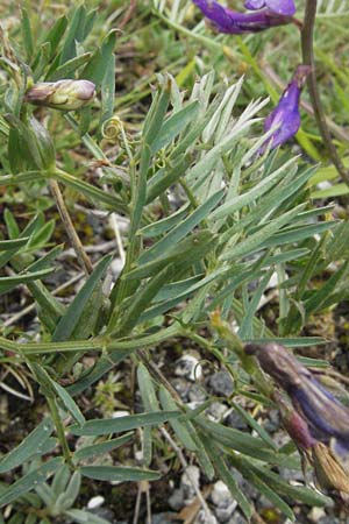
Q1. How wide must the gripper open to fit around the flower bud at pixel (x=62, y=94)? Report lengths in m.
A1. 0.006 m

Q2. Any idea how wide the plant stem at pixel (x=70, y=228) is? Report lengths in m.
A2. 0.002 m

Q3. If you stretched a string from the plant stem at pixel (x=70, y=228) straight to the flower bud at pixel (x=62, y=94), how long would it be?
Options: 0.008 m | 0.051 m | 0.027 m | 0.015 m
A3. 0.051 m

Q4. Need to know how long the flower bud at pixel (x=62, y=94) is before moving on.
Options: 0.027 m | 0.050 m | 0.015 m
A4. 0.015 m

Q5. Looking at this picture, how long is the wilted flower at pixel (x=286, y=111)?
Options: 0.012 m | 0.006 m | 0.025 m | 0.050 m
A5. 0.025 m

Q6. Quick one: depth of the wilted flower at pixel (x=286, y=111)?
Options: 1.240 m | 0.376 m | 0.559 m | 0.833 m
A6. 0.376 m

